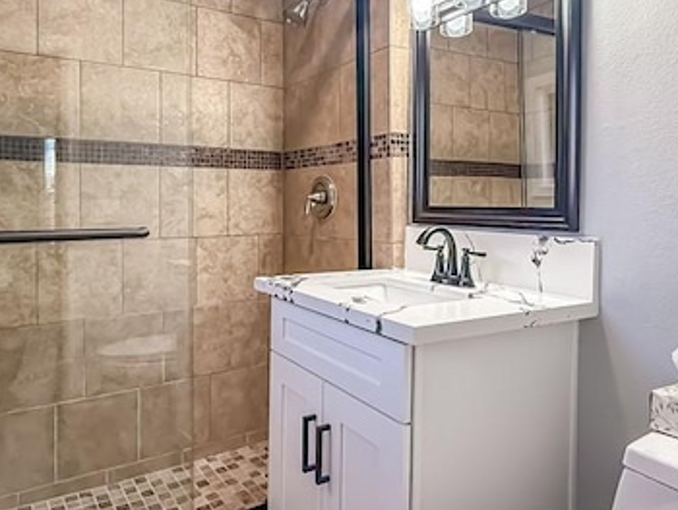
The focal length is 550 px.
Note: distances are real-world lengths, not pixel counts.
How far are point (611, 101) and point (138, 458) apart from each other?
6.42ft

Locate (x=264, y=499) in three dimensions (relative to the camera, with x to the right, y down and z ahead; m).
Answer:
(-0.27, 0.87, 1.99)

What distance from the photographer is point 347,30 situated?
6.69 ft

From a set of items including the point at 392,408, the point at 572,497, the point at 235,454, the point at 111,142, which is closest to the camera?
the point at 392,408

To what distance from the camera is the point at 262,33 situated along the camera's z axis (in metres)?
2.38

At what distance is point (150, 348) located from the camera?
6.85 feet

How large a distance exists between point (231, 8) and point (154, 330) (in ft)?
4.53

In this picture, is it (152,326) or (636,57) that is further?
(152,326)

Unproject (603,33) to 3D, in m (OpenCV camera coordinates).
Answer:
(0.62, -0.52, 1.33)

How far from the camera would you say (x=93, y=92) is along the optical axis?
6.40 feet

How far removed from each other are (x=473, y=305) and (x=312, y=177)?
1134 millimetres

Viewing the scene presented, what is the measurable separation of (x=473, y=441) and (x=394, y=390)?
0.22 meters

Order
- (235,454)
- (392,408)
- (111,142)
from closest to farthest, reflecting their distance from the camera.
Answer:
(392,408) → (111,142) → (235,454)

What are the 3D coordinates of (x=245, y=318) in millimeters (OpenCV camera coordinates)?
(-419, 277, 2399)

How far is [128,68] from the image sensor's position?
78.3 inches

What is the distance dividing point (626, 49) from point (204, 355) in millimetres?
1827

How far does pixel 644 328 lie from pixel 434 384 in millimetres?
516

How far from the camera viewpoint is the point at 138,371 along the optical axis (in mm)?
2088

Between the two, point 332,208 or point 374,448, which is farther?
point 332,208

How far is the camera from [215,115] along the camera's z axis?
229 centimetres

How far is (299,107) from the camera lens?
234 cm

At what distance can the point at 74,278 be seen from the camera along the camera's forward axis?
1976 mm

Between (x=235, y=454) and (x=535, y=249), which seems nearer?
(x=535, y=249)
